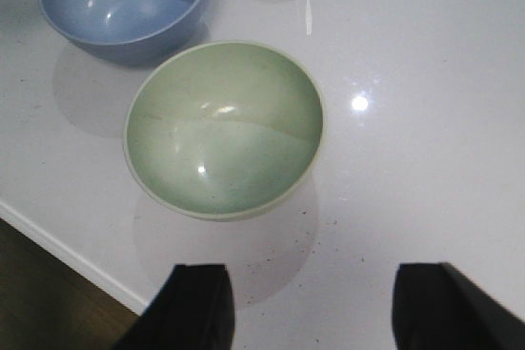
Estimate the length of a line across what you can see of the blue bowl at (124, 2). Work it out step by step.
Real span ≈ 12.1 cm
Opposite edges: (42, 10), (203, 10)
Span in pixels = 203 - 42 = 161 px
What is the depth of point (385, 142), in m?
0.364
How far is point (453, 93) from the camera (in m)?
0.381
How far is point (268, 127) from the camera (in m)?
0.355
